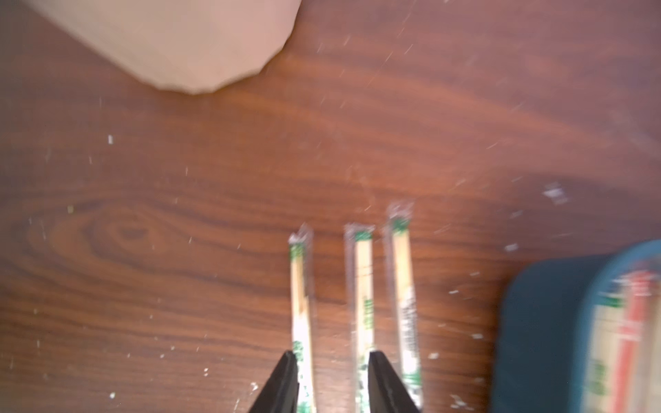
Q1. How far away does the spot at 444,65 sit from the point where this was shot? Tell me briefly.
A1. It's 18.3 cm away.

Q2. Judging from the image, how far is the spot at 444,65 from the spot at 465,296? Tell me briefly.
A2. About 16.6 cm.

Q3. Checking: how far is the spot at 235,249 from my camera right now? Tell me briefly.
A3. I'd estimate 15.9 cm.

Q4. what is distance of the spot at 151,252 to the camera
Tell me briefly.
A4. About 15.5 cm.

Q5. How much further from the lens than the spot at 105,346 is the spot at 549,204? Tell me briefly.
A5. Estimated 2.8 cm.

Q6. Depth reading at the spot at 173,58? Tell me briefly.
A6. The camera is 13.4 cm from the spot at 173,58.

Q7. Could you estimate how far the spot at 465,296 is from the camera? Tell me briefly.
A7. Around 16.6 cm.

